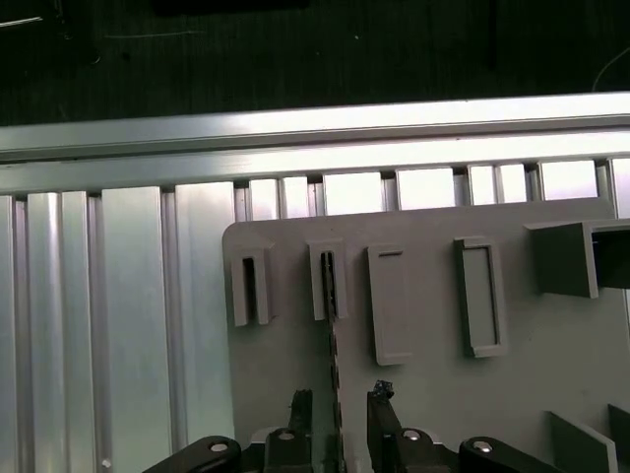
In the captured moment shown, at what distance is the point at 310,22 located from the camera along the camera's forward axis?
1.04 m

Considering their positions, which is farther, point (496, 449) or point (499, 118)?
point (499, 118)

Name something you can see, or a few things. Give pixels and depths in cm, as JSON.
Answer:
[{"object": "grey tray", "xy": [423, 395], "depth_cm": 19.8}]

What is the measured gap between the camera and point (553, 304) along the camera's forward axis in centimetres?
20.2

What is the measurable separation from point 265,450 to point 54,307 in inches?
6.20

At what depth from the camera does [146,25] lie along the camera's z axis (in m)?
1.02

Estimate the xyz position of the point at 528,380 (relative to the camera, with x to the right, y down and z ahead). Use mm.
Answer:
(111, 72, 200)

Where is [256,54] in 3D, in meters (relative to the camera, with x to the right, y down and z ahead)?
(-0.151, -0.495, 1.028)

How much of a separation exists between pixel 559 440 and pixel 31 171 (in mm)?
306

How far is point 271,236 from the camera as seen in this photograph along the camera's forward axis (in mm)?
201

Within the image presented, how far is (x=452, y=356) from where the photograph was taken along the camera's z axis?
200mm

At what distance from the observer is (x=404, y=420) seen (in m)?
0.20

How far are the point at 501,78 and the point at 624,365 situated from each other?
1053 millimetres

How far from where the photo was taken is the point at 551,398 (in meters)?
0.20

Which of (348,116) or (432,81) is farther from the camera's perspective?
(432,81)

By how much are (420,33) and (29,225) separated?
110.6 centimetres

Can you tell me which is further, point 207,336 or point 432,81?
point 432,81

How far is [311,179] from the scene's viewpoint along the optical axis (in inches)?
8.35
